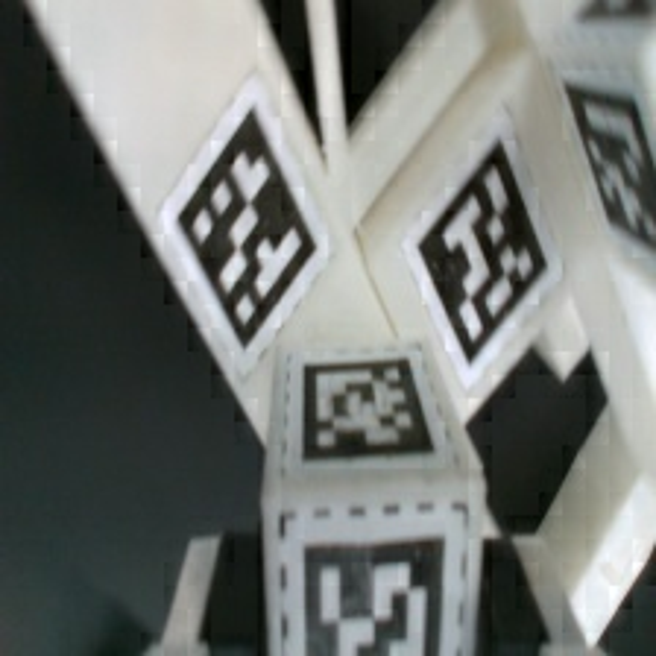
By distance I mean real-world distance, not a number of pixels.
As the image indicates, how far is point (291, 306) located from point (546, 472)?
170 mm

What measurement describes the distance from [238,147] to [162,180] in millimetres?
16

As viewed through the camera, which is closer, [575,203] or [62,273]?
[575,203]

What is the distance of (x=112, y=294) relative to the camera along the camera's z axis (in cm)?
19.6

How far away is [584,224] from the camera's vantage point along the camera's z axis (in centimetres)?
10.0

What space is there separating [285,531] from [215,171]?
4.9cm

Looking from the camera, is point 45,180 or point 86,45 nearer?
point 86,45

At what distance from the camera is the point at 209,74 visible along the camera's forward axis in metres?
0.090

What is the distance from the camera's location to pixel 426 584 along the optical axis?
65 millimetres

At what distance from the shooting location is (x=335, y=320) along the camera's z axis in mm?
101

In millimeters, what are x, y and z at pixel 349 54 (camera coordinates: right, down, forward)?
(7, -58, 178)

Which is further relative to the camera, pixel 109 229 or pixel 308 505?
pixel 109 229

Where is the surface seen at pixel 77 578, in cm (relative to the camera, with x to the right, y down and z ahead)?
(-12.1, 6.9, 22.1)

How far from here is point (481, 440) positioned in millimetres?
217

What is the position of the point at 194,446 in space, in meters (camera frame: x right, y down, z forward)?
(-0.063, 0.032, 0.211)

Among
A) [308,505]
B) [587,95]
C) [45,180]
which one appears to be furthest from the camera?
[45,180]

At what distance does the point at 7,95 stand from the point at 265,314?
0.141 m

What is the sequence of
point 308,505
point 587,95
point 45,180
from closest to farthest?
point 308,505 < point 587,95 < point 45,180

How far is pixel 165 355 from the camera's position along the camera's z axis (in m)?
0.202

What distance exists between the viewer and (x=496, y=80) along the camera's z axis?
0.096 meters

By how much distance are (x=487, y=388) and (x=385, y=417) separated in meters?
0.047

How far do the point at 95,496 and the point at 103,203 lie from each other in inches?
3.10

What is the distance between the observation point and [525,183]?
98 mm
